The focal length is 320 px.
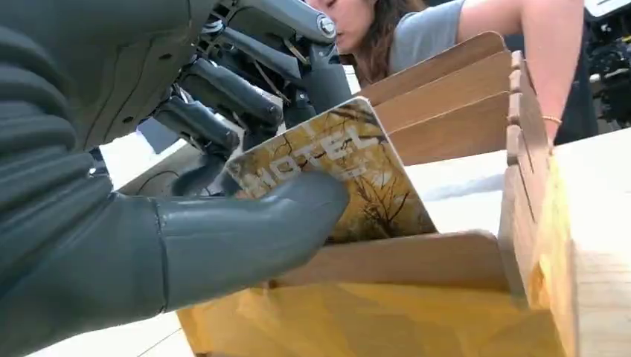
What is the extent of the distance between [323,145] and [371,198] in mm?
22

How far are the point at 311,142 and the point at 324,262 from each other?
0.045 meters

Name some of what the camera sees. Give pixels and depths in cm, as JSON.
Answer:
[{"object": "yellow card", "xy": [350, 178], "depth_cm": 10.0}]

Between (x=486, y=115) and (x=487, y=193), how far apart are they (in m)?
0.042

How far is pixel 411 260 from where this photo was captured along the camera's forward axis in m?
0.096

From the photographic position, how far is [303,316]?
0.134 meters

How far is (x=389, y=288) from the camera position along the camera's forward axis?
10.5cm

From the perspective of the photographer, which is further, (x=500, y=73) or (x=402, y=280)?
(x=500, y=73)

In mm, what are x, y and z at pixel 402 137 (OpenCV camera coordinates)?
(41, -24, 166)

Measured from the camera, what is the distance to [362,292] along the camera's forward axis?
11.2 centimetres

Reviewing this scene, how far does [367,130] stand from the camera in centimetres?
8.9

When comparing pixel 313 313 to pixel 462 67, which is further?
pixel 462 67

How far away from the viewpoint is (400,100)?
0.206m

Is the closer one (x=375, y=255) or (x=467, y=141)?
(x=375, y=255)

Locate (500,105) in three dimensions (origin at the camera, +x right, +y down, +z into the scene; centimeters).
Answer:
(7.7, -3.4, 13.9)

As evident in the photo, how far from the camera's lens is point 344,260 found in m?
0.110

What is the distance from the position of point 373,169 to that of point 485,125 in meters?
0.079

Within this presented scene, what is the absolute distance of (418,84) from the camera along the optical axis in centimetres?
21.9
